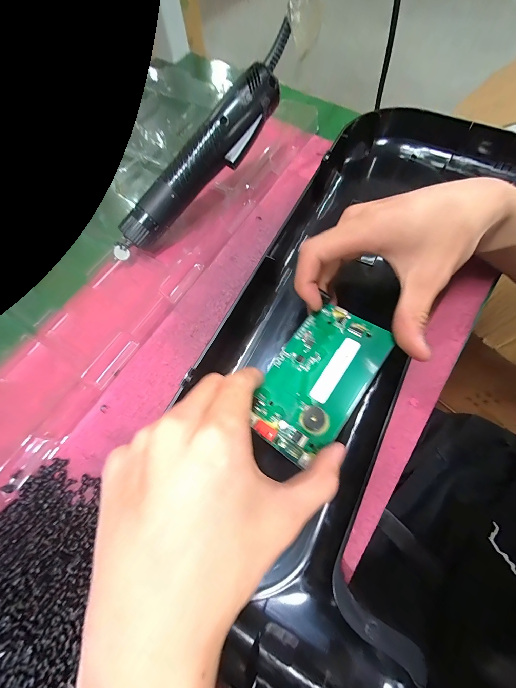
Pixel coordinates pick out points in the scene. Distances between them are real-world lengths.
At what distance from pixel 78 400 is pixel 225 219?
23.1 centimetres

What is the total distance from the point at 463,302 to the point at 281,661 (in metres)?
0.301

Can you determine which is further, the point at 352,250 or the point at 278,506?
the point at 352,250

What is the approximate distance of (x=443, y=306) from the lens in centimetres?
24.9

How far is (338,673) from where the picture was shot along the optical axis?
0.160m

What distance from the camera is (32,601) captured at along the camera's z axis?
0.167m

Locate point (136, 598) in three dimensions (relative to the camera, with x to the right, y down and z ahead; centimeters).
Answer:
(-4.4, 9.2, 9.9)

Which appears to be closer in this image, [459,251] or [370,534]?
[459,251]

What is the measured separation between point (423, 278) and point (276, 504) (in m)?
0.157

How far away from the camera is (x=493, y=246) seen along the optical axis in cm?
21.3

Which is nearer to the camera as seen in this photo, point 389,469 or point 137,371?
point 389,469

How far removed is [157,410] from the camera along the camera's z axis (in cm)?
22.9

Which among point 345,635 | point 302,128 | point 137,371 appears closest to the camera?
point 345,635

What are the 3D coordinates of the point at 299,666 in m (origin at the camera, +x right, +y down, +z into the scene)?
(0.024, 0.191, 0.160)

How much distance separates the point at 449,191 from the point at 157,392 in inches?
10.23

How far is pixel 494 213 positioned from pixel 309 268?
121 mm

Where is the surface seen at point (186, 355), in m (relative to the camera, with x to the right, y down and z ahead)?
(-0.065, 0.010, 0.247)

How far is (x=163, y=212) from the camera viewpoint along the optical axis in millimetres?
258

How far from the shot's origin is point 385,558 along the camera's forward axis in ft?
1.006

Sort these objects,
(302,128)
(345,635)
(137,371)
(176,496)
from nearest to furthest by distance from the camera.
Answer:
(176,496)
(345,635)
(137,371)
(302,128)

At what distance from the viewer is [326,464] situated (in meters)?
0.148

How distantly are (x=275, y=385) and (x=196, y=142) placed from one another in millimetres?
228

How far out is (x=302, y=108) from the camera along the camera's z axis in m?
0.340
